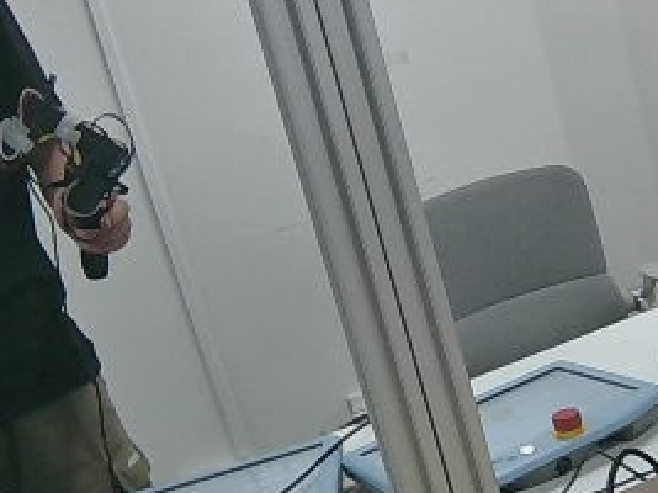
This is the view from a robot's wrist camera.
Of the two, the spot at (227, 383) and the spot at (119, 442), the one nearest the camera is the spot at (119, 442).
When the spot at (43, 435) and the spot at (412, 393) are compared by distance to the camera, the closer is the spot at (412, 393).
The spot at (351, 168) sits 0.7 metres from the camera.
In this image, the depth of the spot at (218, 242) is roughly 2.6 metres.
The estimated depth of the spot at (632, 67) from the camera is 2.9 metres.
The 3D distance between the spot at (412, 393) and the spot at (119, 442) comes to 1.1 metres.
